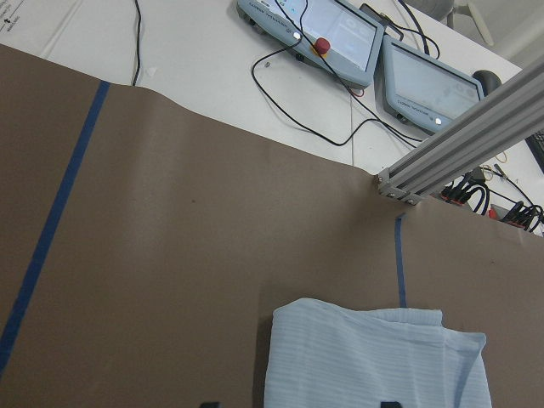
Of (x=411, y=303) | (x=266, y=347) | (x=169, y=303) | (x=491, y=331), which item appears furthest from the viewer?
(x=491, y=331)

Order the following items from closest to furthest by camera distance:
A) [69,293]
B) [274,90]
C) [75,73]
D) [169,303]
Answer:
[69,293] → [169,303] → [75,73] → [274,90]

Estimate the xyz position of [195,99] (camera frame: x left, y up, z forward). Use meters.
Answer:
(0.120, 0.165, 0.614)

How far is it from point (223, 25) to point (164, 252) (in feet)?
1.62

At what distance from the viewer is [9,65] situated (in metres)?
0.40

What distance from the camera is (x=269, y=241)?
1.451ft

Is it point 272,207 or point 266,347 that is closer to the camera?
point 266,347

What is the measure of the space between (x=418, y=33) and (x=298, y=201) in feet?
2.47

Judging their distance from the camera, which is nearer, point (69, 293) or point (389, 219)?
point (69, 293)

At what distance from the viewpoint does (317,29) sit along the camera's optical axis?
778mm

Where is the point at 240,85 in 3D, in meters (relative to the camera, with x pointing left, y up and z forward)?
(0.053, 0.205, 0.670)

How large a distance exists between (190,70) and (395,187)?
14.48 inches

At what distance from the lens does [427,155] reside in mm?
477

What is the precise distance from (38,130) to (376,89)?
658mm

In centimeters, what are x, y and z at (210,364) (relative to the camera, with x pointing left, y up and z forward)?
(5.6, -14.4, 36.0)

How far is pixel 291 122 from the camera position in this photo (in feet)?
2.25

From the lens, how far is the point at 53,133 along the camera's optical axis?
38.5 centimetres

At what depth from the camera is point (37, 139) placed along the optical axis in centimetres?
37.6

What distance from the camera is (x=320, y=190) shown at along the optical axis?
50.6 cm

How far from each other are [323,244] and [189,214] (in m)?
0.16

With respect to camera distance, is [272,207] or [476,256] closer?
[272,207]

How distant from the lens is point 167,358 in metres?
0.35

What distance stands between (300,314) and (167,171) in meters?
0.21
